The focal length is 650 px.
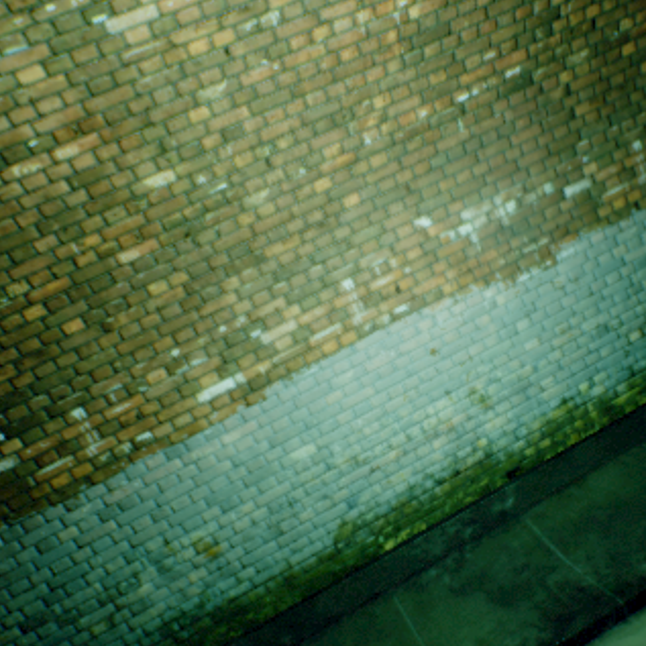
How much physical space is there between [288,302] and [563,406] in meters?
2.51

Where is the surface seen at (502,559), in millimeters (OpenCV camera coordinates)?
(1420, 1872, 4814)

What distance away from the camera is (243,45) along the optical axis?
4478mm

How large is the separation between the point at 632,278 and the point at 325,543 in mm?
3517

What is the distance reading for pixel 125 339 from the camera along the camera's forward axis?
16.3 ft

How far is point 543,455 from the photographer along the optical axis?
5.38m

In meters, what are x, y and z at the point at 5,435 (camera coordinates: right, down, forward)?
(-2.19, 0.82, 4.86)

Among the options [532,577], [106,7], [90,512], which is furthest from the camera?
[90,512]

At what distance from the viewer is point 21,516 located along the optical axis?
487 cm

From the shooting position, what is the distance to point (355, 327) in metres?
5.23

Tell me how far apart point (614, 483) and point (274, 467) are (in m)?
2.80

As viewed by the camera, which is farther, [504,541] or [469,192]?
[469,192]

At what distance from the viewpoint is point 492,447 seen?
5.33 metres

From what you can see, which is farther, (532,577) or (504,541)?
(504,541)

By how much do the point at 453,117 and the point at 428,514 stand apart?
3159mm

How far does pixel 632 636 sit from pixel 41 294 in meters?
4.49

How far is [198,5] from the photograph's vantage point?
166 inches

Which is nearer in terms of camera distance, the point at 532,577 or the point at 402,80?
the point at 532,577

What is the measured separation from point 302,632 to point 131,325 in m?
2.68

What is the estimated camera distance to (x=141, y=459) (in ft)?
16.4

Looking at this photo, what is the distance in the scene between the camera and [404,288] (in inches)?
208

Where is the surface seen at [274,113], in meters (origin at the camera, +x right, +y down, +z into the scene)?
(-0.29, -1.38, 4.79)

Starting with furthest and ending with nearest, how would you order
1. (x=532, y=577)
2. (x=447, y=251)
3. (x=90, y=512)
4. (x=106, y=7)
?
1. (x=447, y=251)
2. (x=90, y=512)
3. (x=532, y=577)
4. (x=106, y=7)
